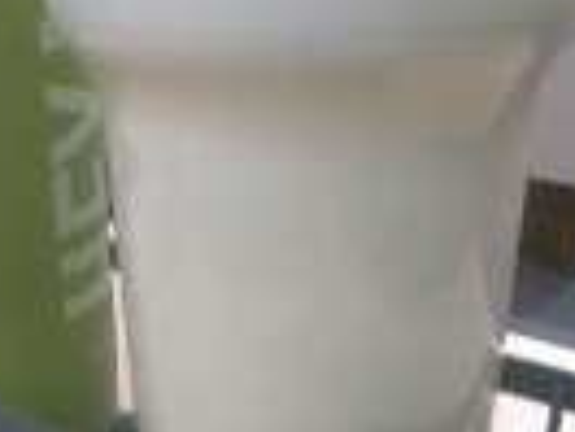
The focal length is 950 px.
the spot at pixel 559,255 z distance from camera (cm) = 221.2
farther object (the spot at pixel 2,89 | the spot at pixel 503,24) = spot at pixel 2,89
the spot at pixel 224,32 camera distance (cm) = 13.6
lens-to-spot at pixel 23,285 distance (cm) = 24.1
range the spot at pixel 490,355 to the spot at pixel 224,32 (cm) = 8.3
